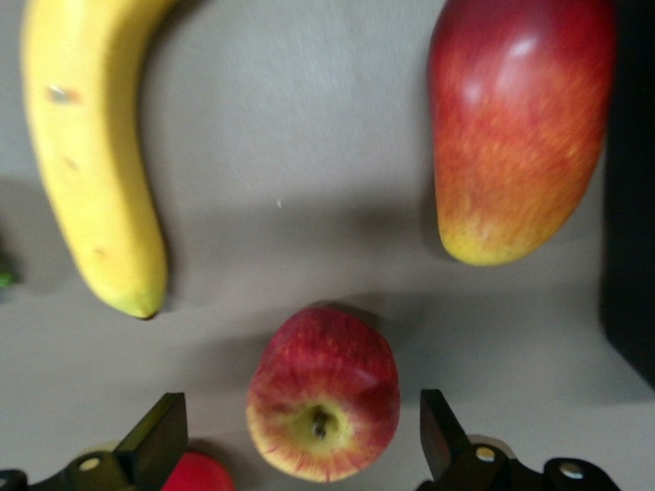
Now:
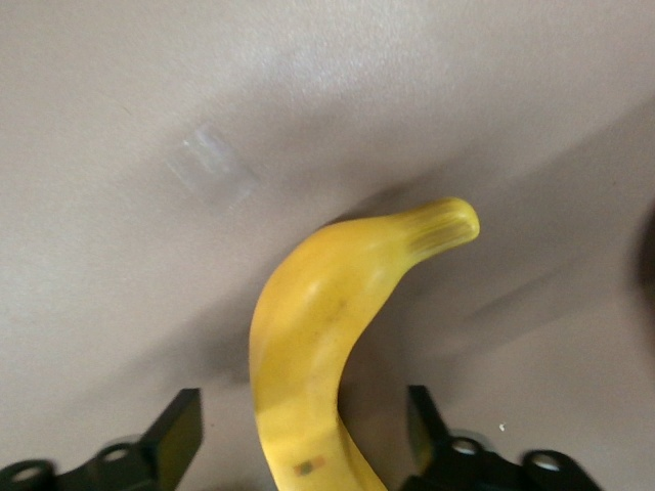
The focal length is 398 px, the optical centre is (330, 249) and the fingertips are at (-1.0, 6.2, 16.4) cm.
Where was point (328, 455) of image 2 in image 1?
[85, 97]
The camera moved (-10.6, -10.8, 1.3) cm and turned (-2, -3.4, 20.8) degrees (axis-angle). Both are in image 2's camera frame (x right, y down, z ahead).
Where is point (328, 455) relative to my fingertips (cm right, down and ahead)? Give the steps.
Same point in image 1: (85, 97)
Lens distortion: small
Corrected for the turn = (85, 97) rotated by (2, 3.4, -20.8) degrees = (75, 178)
Parallax in y = 178 - 455 = -277 px
Pixels from centre = 178 - 249 = -71 px
Depth = (focal length * move down - pixels from centre * move ahead) / parallax = (398 * (-10.8) - (-71) * 1.3) / (-277) = (-4298.4 - (-92.3)) / (-277) = -4206.1 / (-277) = 15.2 cm
Right of the camera = (x - centre x) * depth / focal length = (328 - 330) * 15.2 / 398 = -0.1 cm
Down from the camera = (y - centre y) * depth / focal length = (455 - 249) * 15.2 / 398 = 7.9 cm
Offset = (right, down, depth) - fingertips = (-0.1, 7.9, 15.2) - (-1.0, 6.2, 16.4) = (0.9, 1.7, -1.2) cm
Would the fingertips close on that exact spot? maybe
